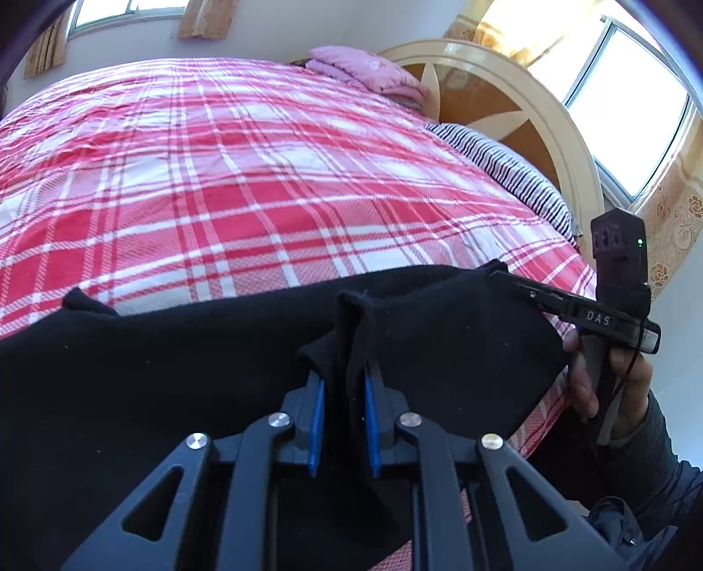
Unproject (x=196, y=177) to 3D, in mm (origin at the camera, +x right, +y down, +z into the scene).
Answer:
(-123, -102, 185)

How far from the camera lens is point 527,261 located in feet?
0.946

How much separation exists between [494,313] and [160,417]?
0.734ft

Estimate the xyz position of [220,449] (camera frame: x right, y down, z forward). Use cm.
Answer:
(-3.7, 4.5, 6.6)

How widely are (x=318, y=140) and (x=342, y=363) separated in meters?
0.312

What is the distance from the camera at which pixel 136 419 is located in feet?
0.248

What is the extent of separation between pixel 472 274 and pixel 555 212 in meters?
0.657

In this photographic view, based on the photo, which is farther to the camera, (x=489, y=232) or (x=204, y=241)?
(x=489, y=232)

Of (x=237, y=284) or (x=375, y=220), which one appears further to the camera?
(x=375, y=220)

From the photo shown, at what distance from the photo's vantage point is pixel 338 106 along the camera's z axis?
50.9 centimetres

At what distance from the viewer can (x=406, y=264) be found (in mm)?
209

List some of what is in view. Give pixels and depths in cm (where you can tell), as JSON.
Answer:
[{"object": "bed", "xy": [263, 175], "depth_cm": 21.6}, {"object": "black pants", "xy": [184, 374], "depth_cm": 9.1}, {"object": "folded pink blanket", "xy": [364, 70], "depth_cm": 85.2}, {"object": "rounded cream headboard", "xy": [519, 88]}, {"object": "striped pillow", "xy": [505, 167], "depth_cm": 64.8}]

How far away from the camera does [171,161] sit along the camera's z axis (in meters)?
0.187

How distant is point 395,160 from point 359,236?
248 mm

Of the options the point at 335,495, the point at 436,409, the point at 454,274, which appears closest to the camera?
the point at 335,495

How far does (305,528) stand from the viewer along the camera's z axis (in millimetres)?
81

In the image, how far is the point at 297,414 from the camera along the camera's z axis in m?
0.079

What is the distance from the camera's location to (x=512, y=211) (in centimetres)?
43.3
